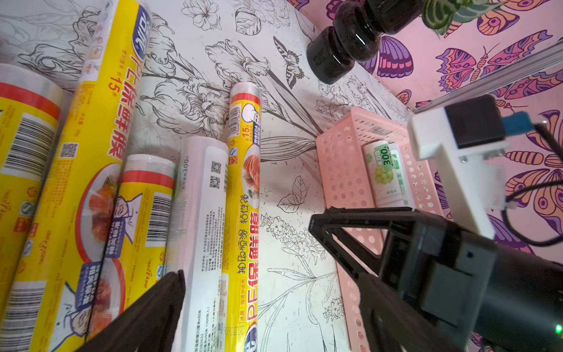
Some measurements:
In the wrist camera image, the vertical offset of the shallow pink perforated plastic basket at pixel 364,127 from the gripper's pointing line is 0.4 cm up.
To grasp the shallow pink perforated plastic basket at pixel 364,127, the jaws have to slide right.
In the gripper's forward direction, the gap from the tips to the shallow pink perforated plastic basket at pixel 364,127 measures 25.5 cm.
